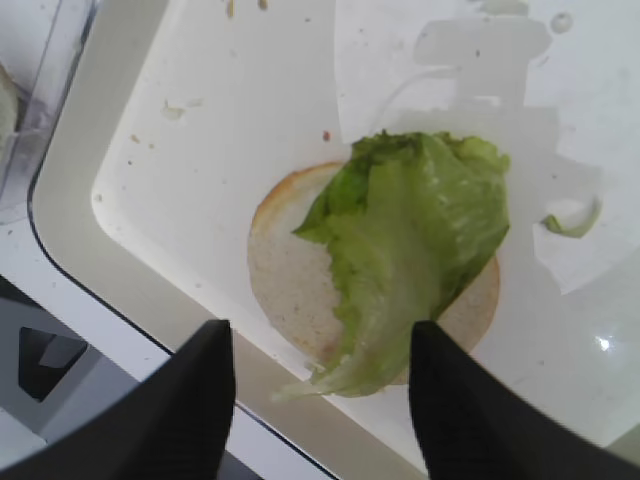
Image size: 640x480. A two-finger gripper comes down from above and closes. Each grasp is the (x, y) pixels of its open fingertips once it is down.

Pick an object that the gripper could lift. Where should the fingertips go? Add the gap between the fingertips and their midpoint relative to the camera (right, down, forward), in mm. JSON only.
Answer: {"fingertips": [[250, 173], [477, 304]], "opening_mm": 90, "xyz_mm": [13, 4, 169]}

